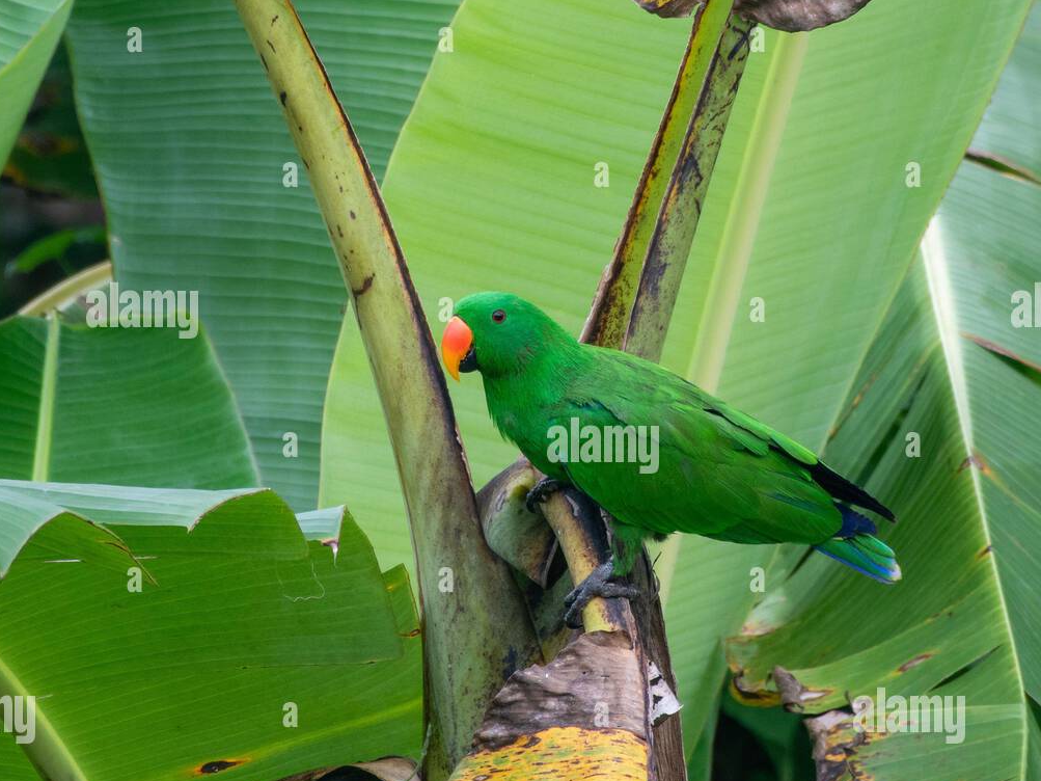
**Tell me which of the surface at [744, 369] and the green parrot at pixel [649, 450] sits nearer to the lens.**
green parrot at pixel [649, 450]

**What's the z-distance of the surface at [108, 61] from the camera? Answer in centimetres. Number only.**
163

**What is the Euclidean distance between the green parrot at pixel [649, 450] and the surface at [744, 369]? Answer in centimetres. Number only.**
22

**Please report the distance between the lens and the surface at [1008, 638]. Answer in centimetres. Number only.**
133

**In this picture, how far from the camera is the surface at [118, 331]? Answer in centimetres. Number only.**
150

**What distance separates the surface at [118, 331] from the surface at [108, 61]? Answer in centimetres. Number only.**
29

